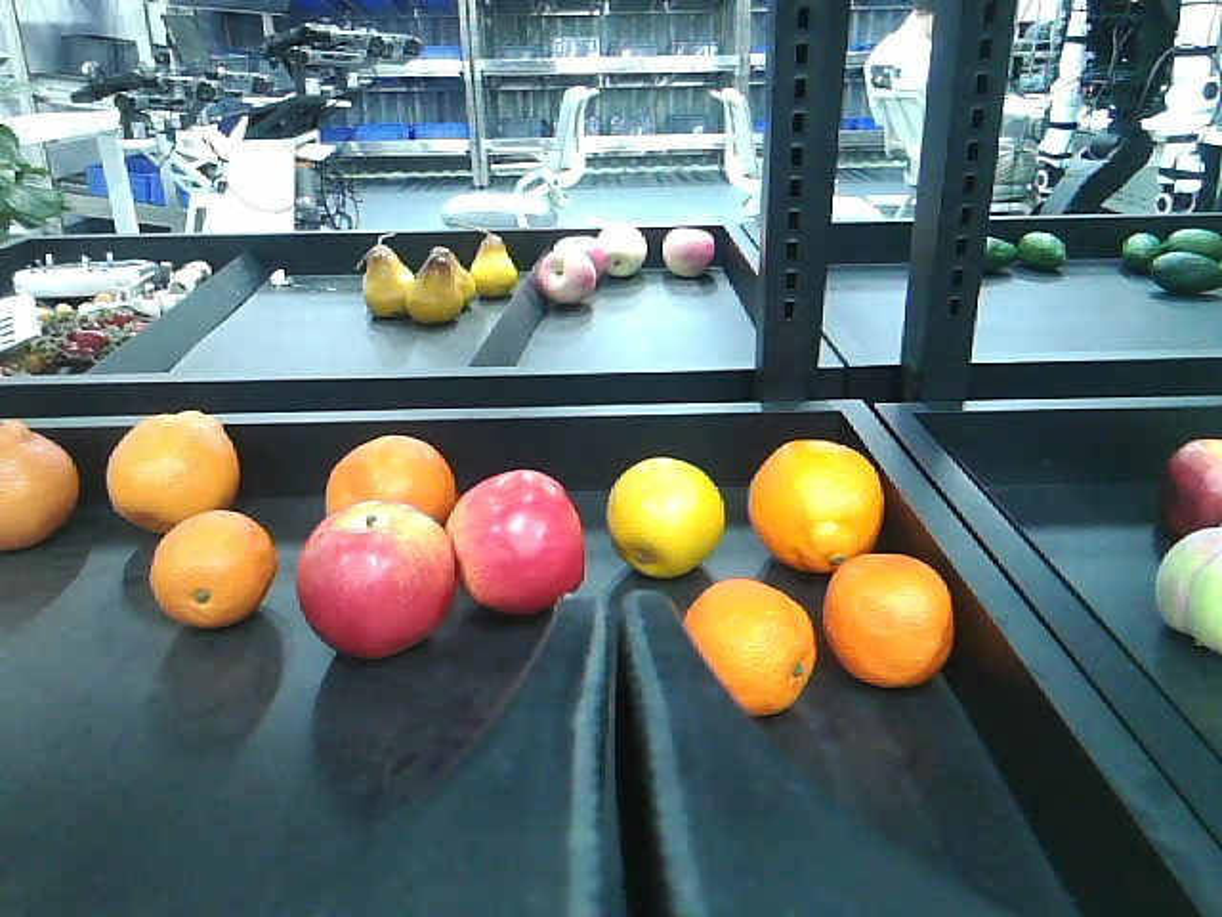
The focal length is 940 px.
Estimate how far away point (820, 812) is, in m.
0.073
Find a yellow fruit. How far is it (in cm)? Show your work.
Pixel: (663, 505)
Edge pixels: (639, 463), (692, 569)
Apparent size = √((692 − 639)² + (569 − 463)²) = 119 px
True size ≈ 8.3 cm
Distance = focal length × true size / apparent size = 940 × 8.3 / 119 = 65.6 cm
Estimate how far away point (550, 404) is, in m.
0.901
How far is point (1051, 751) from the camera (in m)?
0.442
